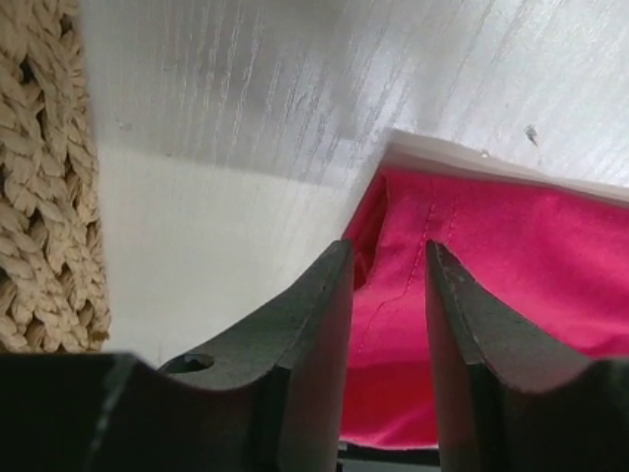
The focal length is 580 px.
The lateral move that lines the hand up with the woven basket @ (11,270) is 7.3 cm left.
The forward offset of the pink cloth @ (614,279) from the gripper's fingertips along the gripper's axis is 1.1 cm.
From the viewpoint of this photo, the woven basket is 11.2 cm away.
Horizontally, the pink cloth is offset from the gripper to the right.
